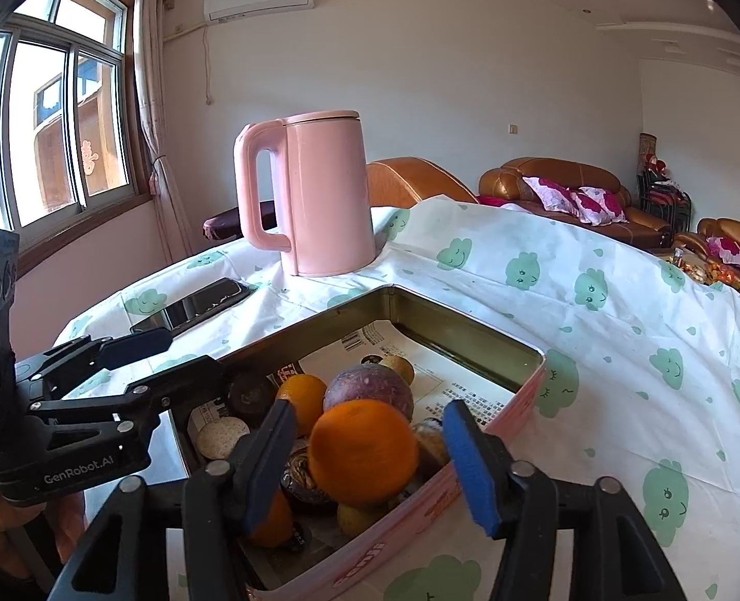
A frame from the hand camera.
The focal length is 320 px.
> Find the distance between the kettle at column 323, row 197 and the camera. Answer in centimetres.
37.4 centimetres
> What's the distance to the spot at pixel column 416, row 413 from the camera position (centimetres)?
19.8 centimetres
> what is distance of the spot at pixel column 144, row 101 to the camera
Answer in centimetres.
125.3 centimetres
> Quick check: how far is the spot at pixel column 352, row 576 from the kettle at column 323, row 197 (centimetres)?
37.3 centimetres
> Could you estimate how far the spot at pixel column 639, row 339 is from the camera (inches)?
9.5 inches
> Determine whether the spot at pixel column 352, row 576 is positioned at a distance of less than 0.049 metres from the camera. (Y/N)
N
